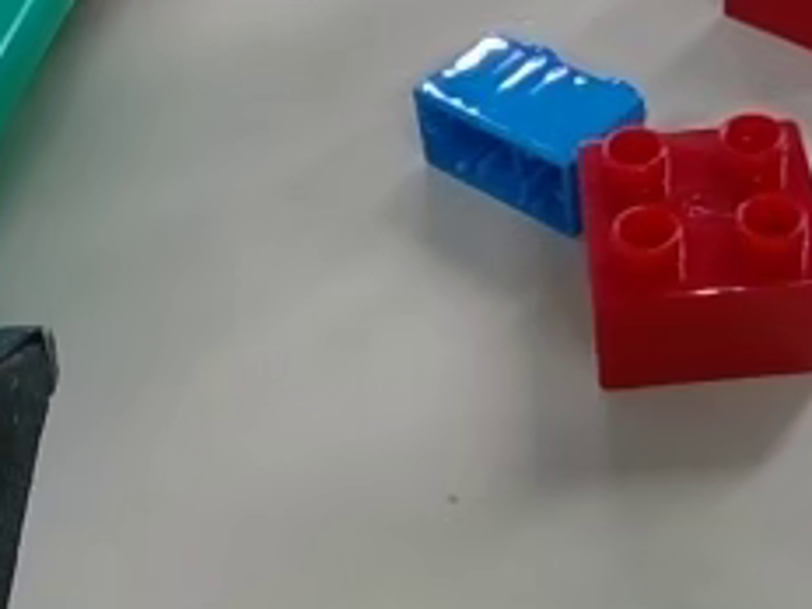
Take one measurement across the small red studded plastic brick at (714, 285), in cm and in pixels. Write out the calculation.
Real size ≈ 3.5 cm
Endpoints: (699, 132), (723, 376)
Size in pixels = √((723 - 699)² + (376 - 132)²) = 245 px
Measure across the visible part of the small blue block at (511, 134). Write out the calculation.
Real size ≈ 2.5 cm
Endpoints: (484, 189), (555, 52)
Size in pixels = √((555 - 484)² + (189 - 52)²) = 154 px
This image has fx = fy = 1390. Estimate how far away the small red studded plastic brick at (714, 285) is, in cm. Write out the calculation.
Depth = focal length · real size / size in pixels = 1390 · 3.5 / 245 = 19.9 cm
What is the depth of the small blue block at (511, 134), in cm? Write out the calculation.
Depth = focal length · real size / size in pixels = 1390 · 2.5 / 154 = 22.6 cm
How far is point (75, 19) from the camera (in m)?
0.281
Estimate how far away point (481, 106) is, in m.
0.218
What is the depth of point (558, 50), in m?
0.249
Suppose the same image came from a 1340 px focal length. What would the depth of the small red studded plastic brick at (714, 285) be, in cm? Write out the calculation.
Depth = focal length · real size / size in pixels = 1340 · 3.5 / 245 = 19.1 cm
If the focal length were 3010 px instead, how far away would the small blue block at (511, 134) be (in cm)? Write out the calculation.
Depth = focal length · real size / size in pixels = 3010 · 2.5 / 154 = 48.9 cm
